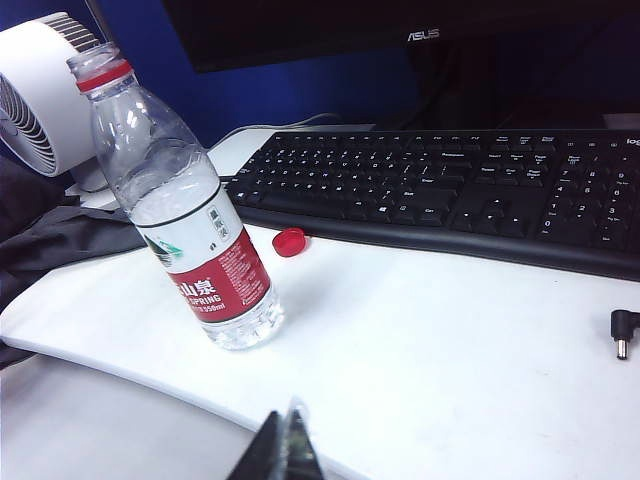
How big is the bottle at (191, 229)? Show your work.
Real size ≈ 22.4 cm
Edges: (91, 49), (254, 343)
Size in the image = √((254 - 91)² + (343 - 49)²) = 336 px
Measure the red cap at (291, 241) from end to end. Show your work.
Real size ≈ 3.2 cm
Edges: (275, 249), (304, 235)
Size in the image = √((304 - 275)² + (249 - 235)²) = 32 px
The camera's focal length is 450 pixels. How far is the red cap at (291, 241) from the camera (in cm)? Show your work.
Depth = focal length · real size / size in the image = 450 · 3.2 / 32 = 45.0 cm
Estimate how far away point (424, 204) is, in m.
0.403
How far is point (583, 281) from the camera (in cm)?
31.8
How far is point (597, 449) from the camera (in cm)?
23.4
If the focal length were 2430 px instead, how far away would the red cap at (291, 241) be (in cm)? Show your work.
Depth = focal length · real size / size in the image = 2430 · 3.2 / 32 = 243.0 cm
